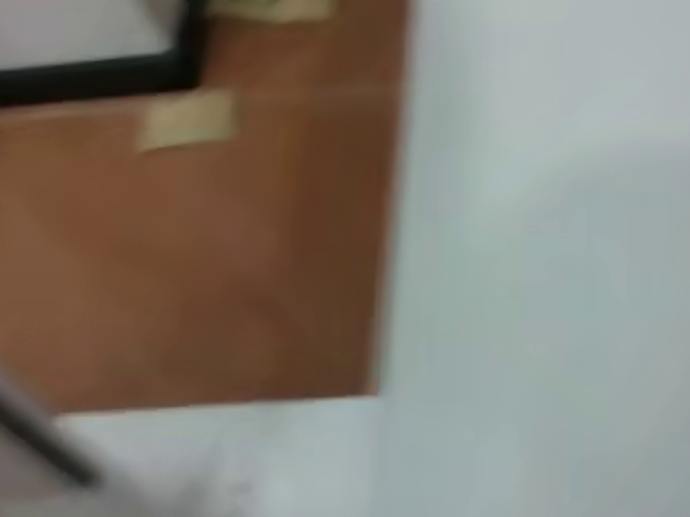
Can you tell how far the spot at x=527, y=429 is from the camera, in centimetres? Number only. 31.3
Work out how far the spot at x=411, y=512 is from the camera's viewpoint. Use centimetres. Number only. 31.1
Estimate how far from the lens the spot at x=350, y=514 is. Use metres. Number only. 0.320
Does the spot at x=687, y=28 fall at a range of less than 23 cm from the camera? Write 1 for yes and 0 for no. 0
